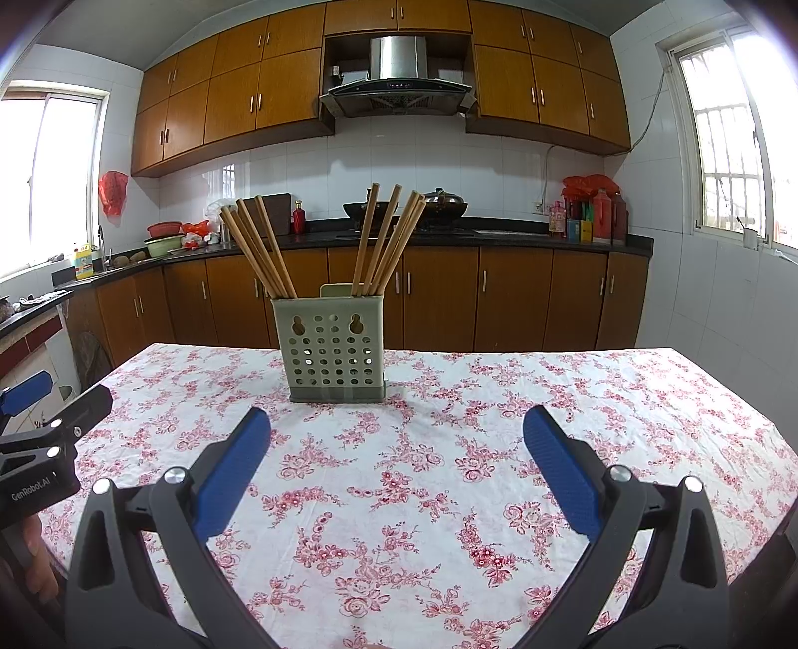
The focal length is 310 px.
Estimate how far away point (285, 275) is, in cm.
32.4
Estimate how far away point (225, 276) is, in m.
1.508
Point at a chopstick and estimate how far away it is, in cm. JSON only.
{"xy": [287, 282], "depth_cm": 32.8}
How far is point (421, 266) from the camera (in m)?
1.485
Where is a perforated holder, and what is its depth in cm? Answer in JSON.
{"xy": [330, 336], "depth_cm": 35.5}
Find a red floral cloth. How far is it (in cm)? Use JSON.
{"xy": [405, 521], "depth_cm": 21.7}
